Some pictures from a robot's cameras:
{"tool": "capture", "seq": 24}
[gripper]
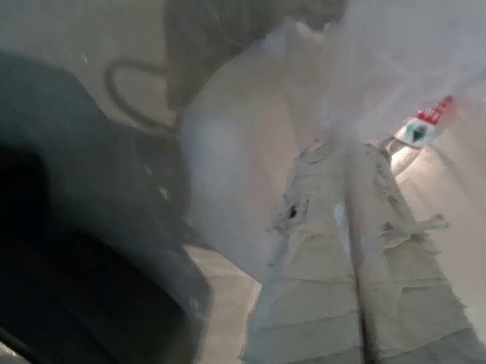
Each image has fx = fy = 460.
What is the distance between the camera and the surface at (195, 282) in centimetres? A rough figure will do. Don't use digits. Sixty-two centimetres
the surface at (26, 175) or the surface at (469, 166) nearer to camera The surface at (469, 166)
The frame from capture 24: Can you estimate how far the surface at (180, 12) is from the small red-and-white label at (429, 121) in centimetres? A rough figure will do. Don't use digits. Twenty-eight centimetres
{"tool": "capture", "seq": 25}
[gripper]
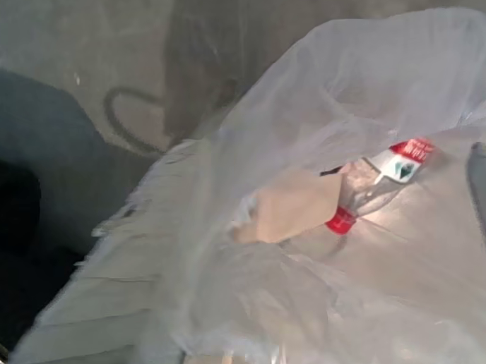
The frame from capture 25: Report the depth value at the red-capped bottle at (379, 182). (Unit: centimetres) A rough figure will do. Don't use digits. Forty-nine centimetres
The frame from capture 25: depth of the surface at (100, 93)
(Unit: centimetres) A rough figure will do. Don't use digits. Fifty-four centimetres
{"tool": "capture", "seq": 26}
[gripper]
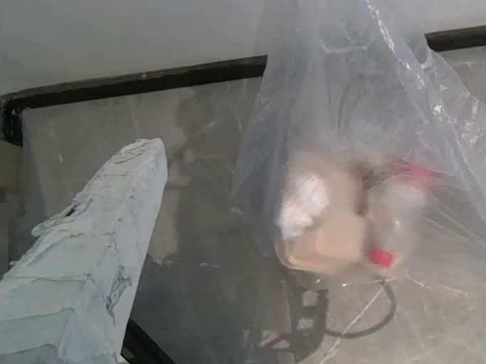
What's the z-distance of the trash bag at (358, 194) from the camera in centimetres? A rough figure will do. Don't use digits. Fifty-nine centimetres
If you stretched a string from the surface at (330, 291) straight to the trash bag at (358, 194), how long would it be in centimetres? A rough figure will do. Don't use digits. Fifteen centimetres
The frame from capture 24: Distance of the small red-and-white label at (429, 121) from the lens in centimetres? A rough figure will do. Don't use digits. Forty-five centimetres
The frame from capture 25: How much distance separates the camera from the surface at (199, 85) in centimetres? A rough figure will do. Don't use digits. Fifty-one centimetres
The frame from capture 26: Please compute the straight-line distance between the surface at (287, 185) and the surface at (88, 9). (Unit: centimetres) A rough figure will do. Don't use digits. Thirty-one centimetres
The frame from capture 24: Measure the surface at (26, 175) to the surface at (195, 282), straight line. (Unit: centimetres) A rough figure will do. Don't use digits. Twenty-four centimetres
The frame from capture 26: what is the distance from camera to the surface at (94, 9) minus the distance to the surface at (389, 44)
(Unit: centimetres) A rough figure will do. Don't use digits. Twenty-three centimetres
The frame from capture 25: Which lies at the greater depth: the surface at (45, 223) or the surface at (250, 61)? The surface at (45, 223)
